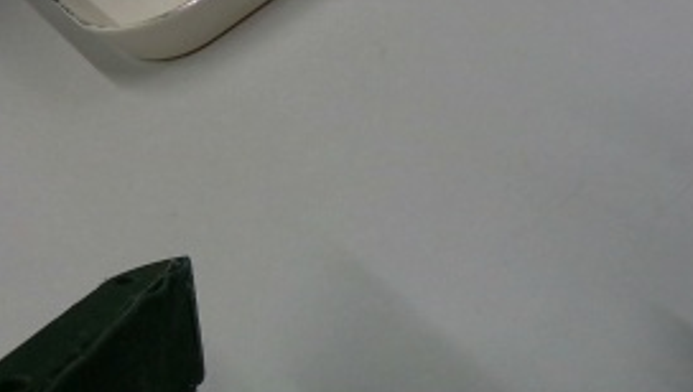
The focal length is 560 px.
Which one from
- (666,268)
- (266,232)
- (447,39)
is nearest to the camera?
(666,268)

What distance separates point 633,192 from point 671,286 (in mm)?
25

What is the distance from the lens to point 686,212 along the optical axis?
4.47 inches

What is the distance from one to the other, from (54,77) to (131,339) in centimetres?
17.3

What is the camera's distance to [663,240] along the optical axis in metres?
0.111

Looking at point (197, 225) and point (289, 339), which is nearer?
point (289, 339)

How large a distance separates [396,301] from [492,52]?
83mm

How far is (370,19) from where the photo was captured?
18.7cm

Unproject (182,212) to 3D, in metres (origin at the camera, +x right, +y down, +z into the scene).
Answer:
(-0.044, 0.005, 0.156)

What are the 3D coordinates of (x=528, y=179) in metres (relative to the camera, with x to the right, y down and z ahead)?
(0.044, -0.004, 0.131)

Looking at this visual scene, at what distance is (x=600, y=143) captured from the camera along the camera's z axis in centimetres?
13.1

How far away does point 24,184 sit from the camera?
0.182 meters

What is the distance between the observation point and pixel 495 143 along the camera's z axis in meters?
0.140

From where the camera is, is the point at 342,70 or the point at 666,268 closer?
the point at 666,268

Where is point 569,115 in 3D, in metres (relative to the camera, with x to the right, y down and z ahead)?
(0.058, -0.021, 0.139)

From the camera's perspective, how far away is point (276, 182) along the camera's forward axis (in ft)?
0.503

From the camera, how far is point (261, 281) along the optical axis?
135 millimetres

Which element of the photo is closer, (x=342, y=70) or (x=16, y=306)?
(x=16, y=306)

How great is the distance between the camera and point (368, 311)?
0.122 meters

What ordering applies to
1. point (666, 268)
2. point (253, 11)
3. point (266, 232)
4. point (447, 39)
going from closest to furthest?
1. point (666, 268)
2. point (266, 232)
3. point (447, 39)
4. point (253, 11)

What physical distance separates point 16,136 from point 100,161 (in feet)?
0.136

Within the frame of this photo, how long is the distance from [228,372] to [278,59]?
0.105 metres
